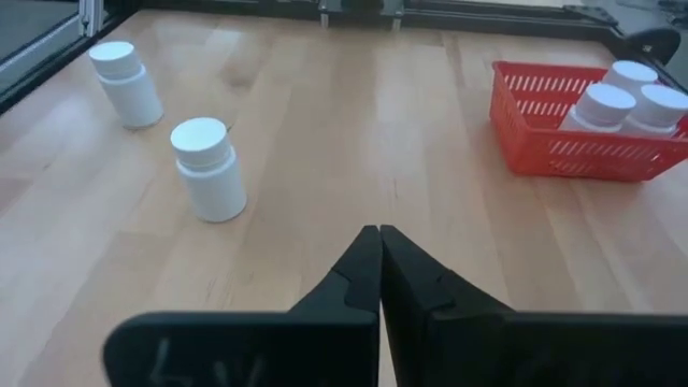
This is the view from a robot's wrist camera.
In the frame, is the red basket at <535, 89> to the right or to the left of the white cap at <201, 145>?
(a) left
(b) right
(b) right

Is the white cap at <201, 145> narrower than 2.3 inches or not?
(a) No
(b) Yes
(b) Yes

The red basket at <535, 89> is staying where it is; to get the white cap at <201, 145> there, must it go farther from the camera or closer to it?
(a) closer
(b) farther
(b) farther

